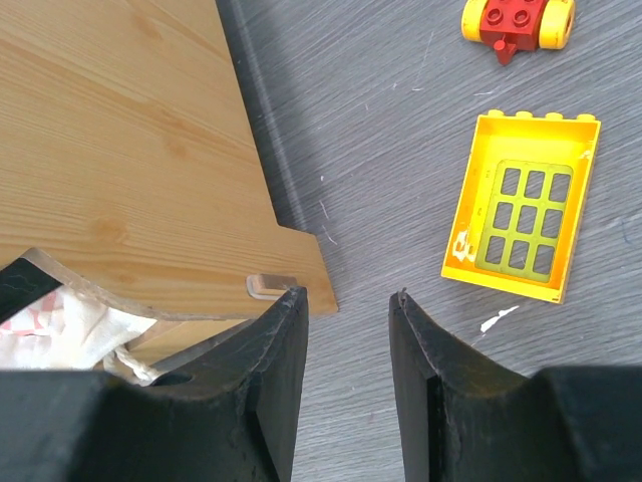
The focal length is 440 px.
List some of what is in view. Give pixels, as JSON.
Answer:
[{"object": "yellow window block", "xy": [523, 205]}]

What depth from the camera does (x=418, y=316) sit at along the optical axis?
0.110 m

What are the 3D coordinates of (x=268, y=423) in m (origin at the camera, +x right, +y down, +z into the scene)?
(-0.009, 0.033, 0.079)

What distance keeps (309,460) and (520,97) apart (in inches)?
11.29

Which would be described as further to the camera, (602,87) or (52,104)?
(602,87)

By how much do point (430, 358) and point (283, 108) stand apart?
0.318 m

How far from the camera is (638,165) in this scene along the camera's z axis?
0.739 ft

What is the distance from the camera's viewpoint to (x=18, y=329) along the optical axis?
0.969 feet

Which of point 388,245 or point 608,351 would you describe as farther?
point 388,245

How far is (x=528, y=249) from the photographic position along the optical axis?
0.819ft

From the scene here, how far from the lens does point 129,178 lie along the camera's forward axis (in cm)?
20.8

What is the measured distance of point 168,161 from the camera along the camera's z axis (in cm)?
23.4

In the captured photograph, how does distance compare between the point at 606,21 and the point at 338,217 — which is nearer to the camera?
the point at 606,21

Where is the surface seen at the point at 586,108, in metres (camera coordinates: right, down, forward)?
(0.157, -0.078, 0.243)

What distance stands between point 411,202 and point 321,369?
13.7 cm

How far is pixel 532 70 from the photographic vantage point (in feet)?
0.861

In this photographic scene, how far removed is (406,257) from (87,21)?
0.733 feet

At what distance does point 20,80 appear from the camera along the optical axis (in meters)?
0.183
